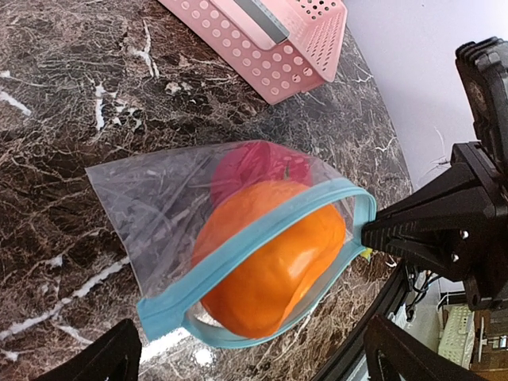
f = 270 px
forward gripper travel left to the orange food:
0.9 inches
